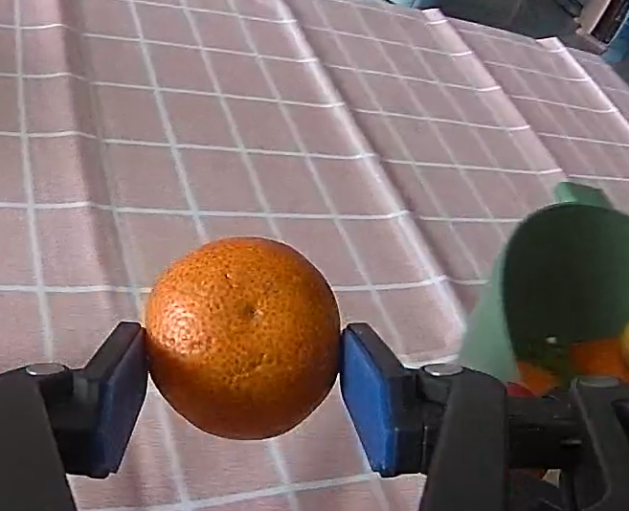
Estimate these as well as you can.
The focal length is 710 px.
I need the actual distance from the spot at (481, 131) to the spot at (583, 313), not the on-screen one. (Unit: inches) Approx. 7.5 in.
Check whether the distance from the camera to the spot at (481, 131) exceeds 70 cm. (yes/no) No.
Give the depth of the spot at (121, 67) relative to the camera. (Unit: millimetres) Approx. 376 mm.
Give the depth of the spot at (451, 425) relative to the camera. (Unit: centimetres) Approx. 9.1 cm.
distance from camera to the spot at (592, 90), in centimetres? Approx. 65.3 cm.
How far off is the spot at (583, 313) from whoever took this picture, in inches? Approx. 13.8 in.
